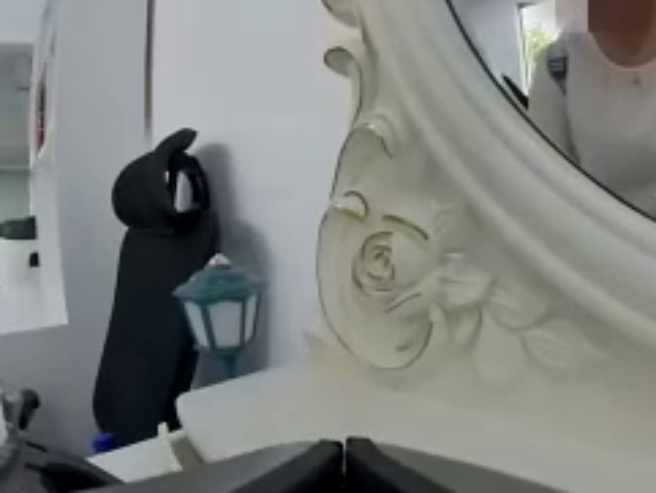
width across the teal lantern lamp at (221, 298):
3.0 inches
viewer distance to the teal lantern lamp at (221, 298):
13.2 inches
